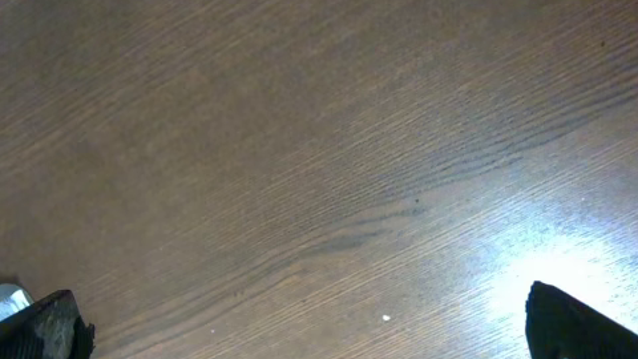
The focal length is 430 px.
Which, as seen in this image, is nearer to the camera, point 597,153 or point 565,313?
point 565,313

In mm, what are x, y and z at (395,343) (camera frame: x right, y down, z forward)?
(56, 122, 333)

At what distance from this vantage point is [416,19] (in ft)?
0.96

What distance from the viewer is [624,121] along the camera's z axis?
307 millimetres

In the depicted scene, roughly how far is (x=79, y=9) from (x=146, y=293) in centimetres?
21.4

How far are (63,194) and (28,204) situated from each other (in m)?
0.03

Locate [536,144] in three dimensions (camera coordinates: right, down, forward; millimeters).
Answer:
(150, -25, 309)

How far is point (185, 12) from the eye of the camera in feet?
0.95

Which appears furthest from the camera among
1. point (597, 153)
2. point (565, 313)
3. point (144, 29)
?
point (597, 153)

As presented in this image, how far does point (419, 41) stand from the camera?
0.30m

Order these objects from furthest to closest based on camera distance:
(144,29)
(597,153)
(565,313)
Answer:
1. (597,153)
2. (144,29)
3. (565,313)

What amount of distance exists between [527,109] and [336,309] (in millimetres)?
196

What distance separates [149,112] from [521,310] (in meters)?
0.31

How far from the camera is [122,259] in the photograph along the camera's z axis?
31.9cm

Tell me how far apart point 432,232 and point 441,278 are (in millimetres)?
36

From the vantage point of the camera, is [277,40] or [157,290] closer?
[277,40]

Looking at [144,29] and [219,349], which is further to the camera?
[219,349]

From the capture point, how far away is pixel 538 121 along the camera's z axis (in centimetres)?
30.6

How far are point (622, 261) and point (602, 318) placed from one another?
0.30 metres

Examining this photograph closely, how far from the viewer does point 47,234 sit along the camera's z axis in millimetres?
315

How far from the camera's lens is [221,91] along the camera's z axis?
299 millimetres

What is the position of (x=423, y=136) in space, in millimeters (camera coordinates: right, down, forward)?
(72, -31, 307)

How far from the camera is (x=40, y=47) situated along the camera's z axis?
29.1 cm
